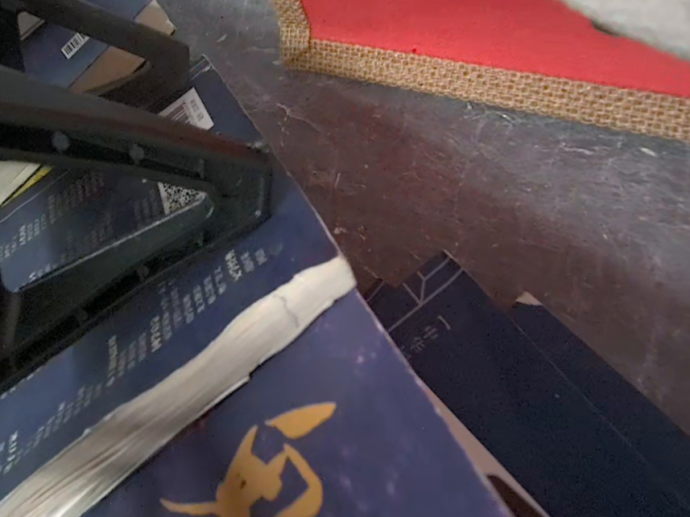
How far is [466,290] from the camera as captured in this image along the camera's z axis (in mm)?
174

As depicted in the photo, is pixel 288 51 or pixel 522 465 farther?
pixel 288 51

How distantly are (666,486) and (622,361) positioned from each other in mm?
51

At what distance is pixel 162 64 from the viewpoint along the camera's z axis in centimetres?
17.8

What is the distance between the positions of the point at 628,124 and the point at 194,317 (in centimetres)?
15.8

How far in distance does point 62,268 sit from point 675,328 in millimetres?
177

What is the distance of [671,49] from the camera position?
9.5 cm

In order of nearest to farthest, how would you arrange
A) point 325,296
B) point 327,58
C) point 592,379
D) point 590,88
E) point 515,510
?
1. point 515,510
2. point 325,296
3. point 592,379
4. point 590,88
5. point 327,58

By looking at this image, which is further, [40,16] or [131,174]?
[40,16]

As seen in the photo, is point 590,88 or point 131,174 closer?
point 131,174

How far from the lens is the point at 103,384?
4.55 inches

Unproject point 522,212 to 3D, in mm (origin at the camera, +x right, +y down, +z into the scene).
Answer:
(58, -16, 205)

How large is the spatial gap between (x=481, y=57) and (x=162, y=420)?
165 mm

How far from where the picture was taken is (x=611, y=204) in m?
0.201

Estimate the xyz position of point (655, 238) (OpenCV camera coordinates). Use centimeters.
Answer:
(9.4, -0.7, 19.7)

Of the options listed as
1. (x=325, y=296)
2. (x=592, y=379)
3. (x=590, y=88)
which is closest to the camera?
(x=325, y=296)

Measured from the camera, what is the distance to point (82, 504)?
0.346 feet

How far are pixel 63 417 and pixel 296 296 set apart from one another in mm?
60

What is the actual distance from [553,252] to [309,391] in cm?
12.4

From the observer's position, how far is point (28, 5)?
0.156 meters

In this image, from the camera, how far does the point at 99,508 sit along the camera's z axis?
0.106 meters

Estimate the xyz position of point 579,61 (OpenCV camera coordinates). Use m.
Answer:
(0.075, -0.062, 0.198)

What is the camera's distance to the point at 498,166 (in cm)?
21.0
